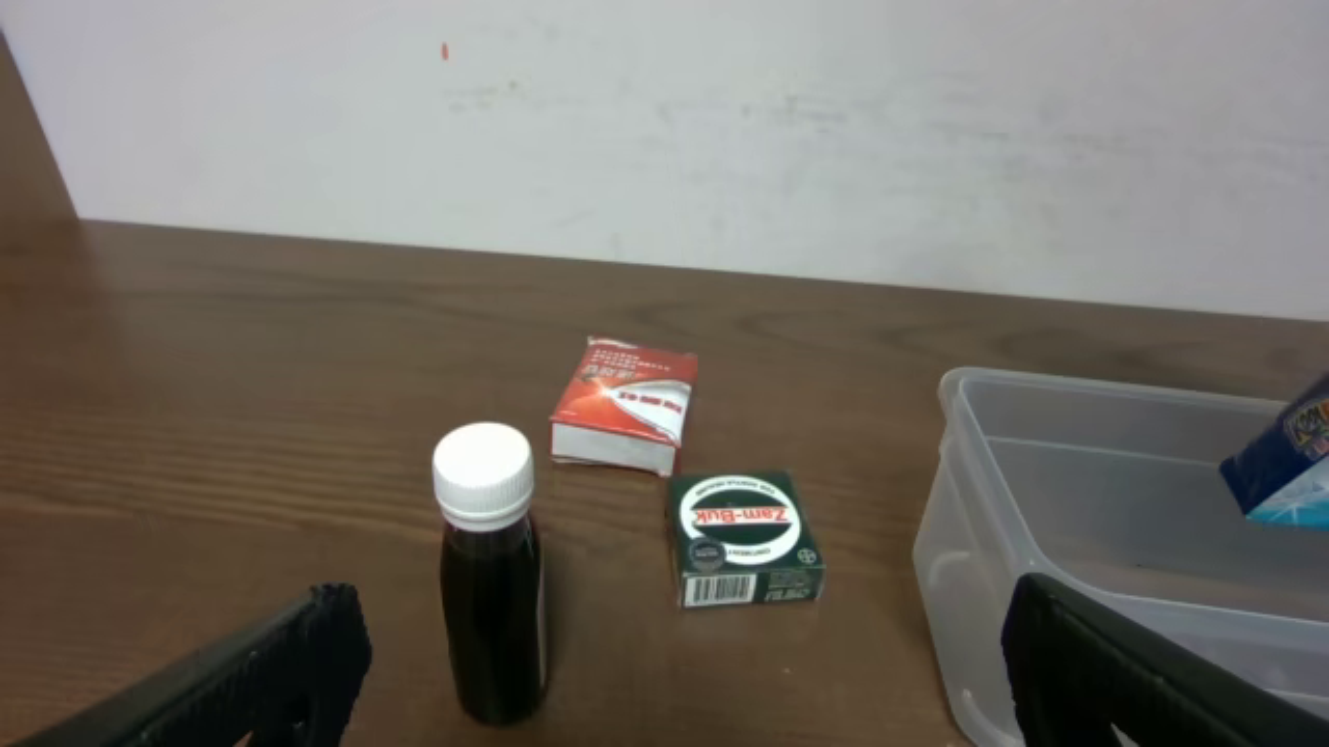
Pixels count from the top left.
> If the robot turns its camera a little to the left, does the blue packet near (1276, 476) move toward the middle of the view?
no
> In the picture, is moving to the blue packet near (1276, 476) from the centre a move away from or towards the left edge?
away from
